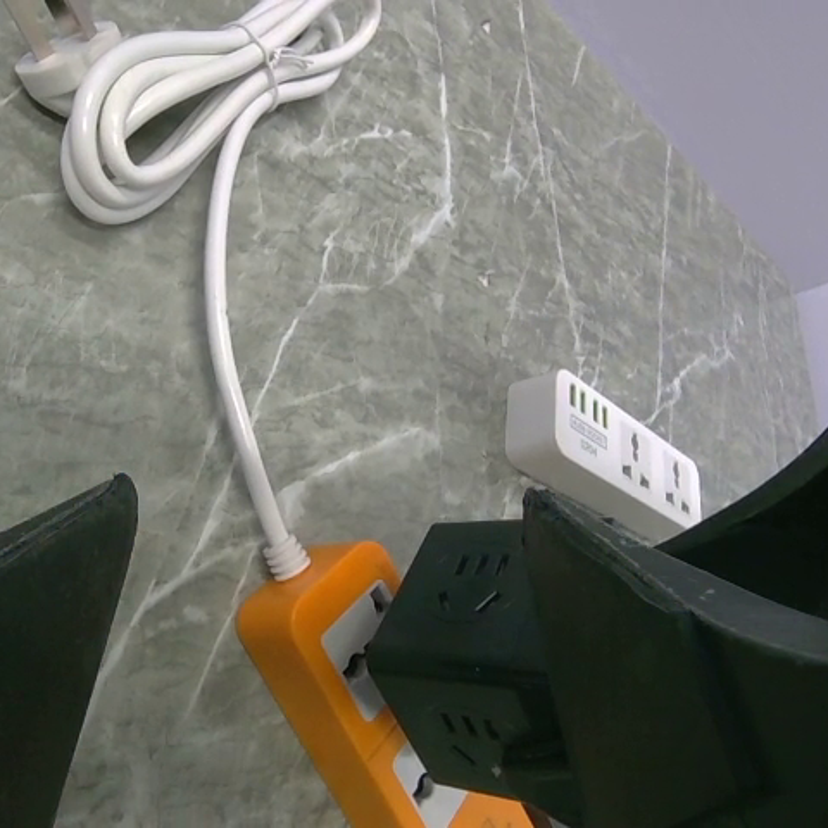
If the white power strip near 571,439 were turned to face the orange power strip near 368,766, would it be facing to the left or right in the photo? Answer: Left
Is `depth(the white power strip near 571,439) - depth(the orange power strip near 368,766)` positive or negative? Answer: Positive
Shove the orange power strip near 368,766 toward the white power strip near 571,439: does it go left or right in this picture? Answer: Right
